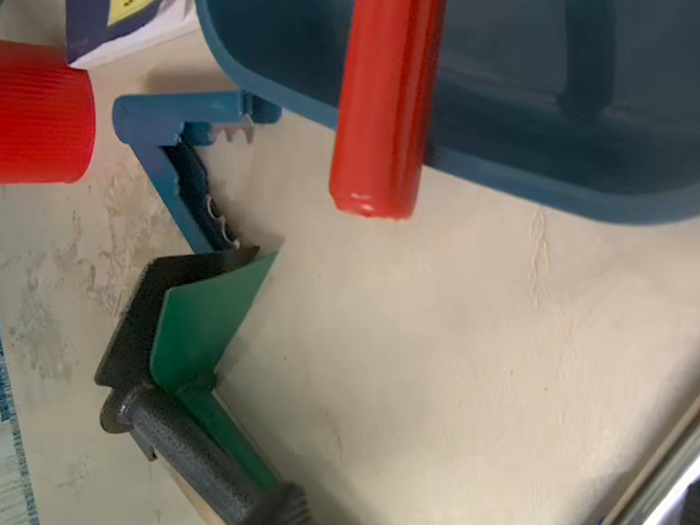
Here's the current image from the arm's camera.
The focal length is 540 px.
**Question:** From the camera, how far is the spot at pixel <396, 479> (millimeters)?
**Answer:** Roughly 309mm.

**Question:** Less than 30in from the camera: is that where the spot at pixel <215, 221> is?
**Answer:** Yep.

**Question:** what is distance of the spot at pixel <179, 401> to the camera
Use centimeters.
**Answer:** Roughly 39cm.

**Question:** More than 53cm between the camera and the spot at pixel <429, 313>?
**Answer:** Nope.

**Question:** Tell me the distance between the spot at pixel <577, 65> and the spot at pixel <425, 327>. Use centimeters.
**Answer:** Roughly 14cm.

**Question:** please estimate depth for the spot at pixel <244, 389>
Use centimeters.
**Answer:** Roughly 40cm.

